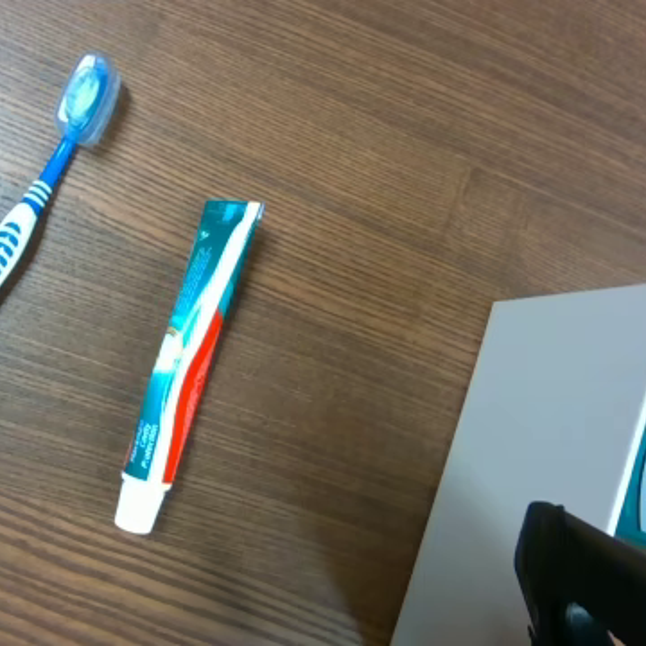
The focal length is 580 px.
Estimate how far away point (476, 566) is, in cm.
22.8
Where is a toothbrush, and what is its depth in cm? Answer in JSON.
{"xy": [87, 104], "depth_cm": 23.3}
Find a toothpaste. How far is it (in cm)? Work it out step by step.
Location: (230, 218)
Endpoints: (126, 530), (236, 202)
Span in the image = √((236 − 126)² + (530 − 202)²) = 346 px
Physical span ≈ 14.3 cm
Distance from the camera = focal length × physical span / span in the image = 580 × 14.3 / 346 = 24.0 cm
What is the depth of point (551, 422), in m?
0.215
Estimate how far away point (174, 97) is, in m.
0.261
